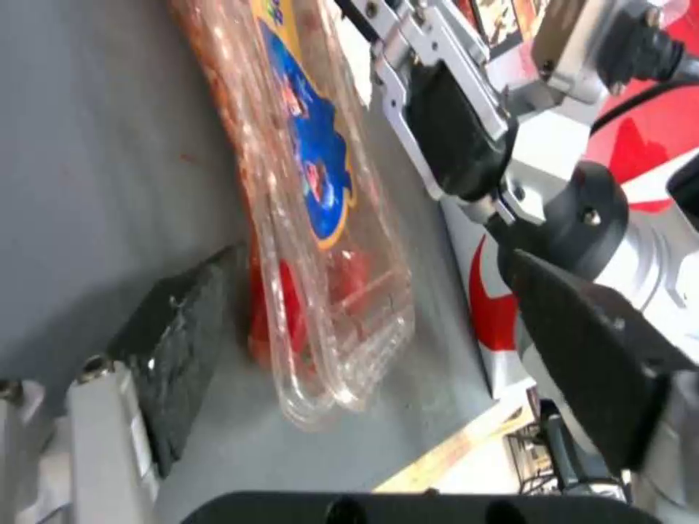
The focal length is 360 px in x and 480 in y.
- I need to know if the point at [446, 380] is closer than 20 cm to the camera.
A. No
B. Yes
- A
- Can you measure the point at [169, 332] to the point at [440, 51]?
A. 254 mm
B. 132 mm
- B
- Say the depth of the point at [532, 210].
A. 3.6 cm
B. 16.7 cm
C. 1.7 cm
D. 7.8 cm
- B
